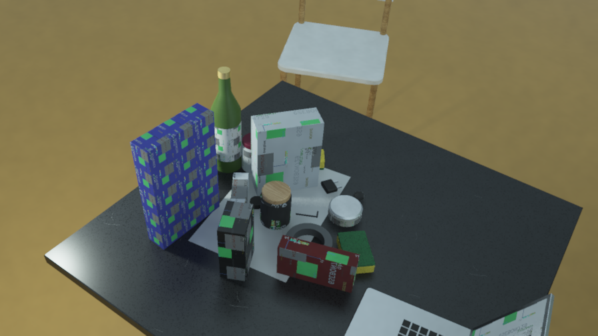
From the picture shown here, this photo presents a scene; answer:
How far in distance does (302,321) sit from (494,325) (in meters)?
0.39

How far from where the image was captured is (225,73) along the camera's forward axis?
51.32 inches

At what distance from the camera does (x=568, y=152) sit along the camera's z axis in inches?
104.87

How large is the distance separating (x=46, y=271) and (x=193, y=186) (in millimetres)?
1048

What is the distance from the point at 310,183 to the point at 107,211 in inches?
20.32

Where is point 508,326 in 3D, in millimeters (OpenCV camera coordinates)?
(396, 300, 1037)

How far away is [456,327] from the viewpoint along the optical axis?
45.26 inches

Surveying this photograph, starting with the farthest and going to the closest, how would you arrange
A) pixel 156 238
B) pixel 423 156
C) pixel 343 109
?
1. pixel 343 109
2. pixel 423 156
3. pixel 156 238

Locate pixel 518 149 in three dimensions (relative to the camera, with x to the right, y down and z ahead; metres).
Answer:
(1.067, -0.093, 2.663)

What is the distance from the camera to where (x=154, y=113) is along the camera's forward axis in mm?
2721

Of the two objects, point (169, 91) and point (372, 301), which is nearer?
point (372, 301)

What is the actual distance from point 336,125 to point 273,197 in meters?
0.47

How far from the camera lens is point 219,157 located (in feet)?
4.77

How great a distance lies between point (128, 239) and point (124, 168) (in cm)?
118.9

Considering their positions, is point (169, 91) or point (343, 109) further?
point (169, 91)

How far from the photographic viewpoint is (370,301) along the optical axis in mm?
1188

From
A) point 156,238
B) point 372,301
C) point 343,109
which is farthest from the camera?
point 343,109

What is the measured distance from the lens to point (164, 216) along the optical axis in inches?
48.02

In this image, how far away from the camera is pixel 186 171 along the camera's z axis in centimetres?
121.1

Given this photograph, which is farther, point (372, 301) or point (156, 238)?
point (156, 238)

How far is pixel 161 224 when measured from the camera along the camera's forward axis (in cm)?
122.5

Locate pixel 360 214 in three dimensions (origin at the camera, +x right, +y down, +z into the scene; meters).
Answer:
(0.153, 0.115, 1.353)

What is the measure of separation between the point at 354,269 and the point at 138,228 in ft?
1.75
